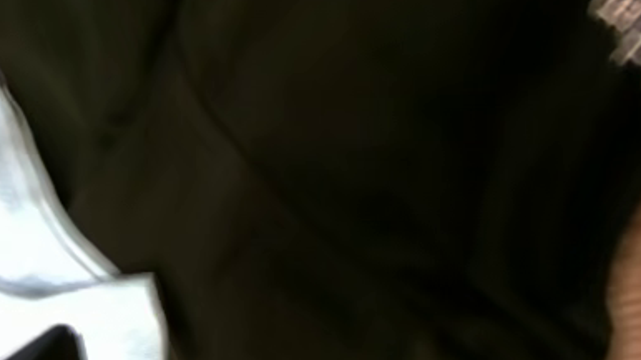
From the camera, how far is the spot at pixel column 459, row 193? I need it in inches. 6.8
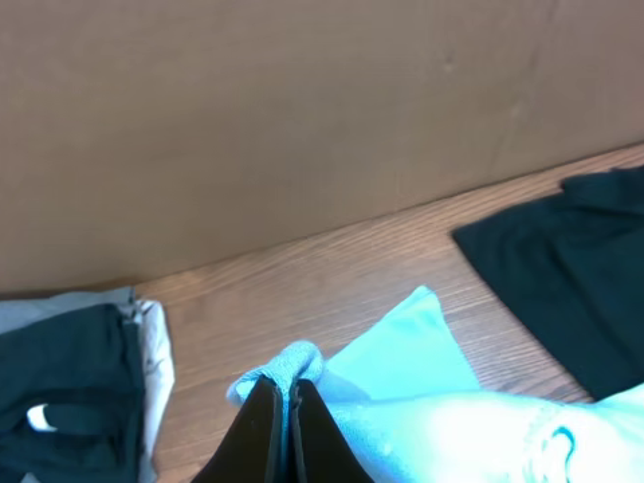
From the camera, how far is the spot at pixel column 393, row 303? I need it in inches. 22.3
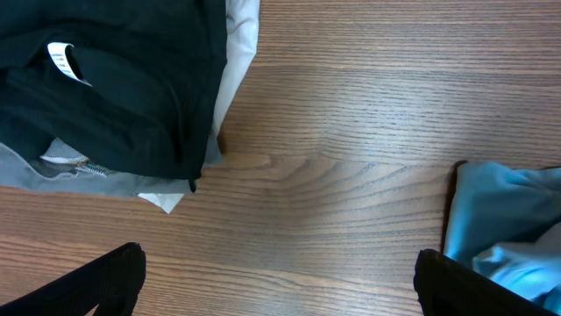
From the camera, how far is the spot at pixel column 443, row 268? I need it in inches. 3.2
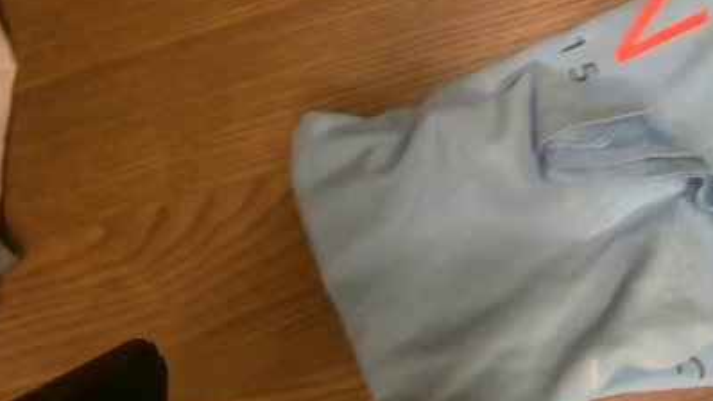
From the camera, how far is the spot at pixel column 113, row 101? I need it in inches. 14.2
